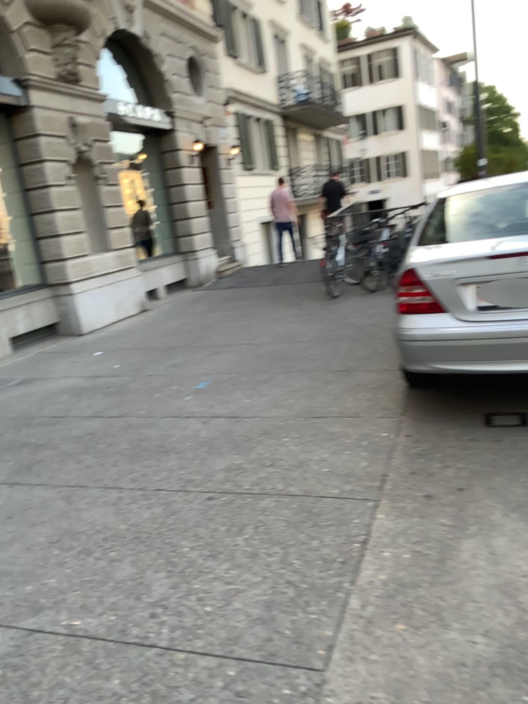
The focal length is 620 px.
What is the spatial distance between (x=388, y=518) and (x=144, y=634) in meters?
1.17

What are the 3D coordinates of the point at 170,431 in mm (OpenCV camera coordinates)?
(-643, 545, 4252)

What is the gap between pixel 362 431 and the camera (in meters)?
3.86

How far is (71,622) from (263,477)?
1.31 meters

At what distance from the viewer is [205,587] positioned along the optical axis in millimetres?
2415

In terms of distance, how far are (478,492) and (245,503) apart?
1120 mm

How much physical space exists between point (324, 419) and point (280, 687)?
236 cm

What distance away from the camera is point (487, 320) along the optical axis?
3.46m

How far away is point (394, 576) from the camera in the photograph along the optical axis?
2.35 metres

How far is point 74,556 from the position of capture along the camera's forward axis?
277cm

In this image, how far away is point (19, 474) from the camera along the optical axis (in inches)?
150

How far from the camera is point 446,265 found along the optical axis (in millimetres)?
3511

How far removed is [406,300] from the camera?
3739mm

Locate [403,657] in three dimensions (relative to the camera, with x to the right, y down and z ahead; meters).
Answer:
(0.44, 0.96, 1.94)

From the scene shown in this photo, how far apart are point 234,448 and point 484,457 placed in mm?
1456

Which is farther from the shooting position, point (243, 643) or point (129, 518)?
point (129, 518)

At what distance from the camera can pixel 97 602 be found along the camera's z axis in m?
2.41

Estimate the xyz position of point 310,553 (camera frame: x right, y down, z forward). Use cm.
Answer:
(19, 84, 256)

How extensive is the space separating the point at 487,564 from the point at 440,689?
679 millimetres
